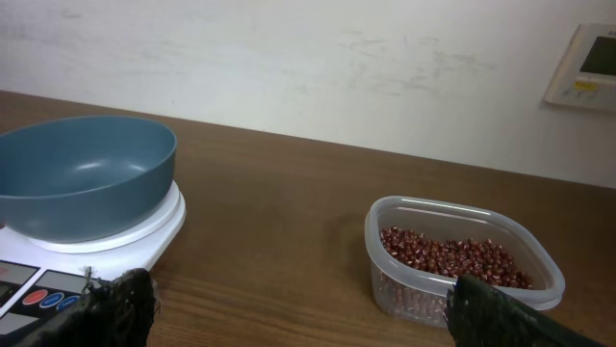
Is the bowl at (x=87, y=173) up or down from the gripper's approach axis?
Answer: Down
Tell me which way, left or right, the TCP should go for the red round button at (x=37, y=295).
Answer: Left
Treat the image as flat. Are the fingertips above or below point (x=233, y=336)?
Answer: Above
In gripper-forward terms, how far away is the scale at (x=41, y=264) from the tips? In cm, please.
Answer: 13.9 centimeters
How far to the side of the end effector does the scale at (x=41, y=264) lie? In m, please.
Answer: 0.231 meters to the left
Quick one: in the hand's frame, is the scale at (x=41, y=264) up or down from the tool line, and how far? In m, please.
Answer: 0.113 meters down
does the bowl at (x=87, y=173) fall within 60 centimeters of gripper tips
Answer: Yes
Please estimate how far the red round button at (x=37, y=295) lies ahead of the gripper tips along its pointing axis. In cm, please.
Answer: 11.1 centimeters
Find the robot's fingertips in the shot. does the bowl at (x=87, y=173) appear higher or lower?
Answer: Higher
